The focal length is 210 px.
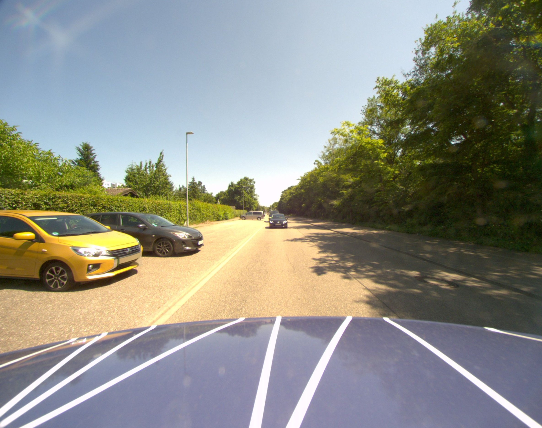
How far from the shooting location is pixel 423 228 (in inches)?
602

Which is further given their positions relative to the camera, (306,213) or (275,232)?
(306,213)

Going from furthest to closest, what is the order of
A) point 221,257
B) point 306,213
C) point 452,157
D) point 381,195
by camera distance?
point 306,213, point 381,195, point 452,157, point 221,257

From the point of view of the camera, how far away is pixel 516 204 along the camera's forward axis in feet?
28.7

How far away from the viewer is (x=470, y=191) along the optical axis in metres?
10.5

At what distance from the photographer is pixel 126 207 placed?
12519mm

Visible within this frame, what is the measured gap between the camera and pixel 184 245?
708 cm

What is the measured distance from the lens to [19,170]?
25.7ft

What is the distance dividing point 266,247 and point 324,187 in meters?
27.5

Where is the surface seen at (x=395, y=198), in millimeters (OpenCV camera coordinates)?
(12168, -1465, 19794)

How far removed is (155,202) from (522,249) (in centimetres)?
1992

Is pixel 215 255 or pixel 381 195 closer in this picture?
pixel 215 255

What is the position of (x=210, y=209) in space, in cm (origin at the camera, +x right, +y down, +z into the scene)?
(-773, -56, 2728)

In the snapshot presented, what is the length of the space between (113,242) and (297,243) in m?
8.60

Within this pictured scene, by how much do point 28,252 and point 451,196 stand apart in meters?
14.7

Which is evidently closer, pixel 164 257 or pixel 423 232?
pixel 164 257

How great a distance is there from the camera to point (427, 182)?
38.9ft

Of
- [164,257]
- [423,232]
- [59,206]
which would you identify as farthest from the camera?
[423,232]

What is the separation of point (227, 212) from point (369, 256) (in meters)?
28.6

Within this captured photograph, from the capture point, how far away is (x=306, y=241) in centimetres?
1284

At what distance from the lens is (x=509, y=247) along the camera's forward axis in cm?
839

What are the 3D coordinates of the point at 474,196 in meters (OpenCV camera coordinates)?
(9.91, -0.83, 9.72)

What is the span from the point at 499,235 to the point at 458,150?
4630 mm
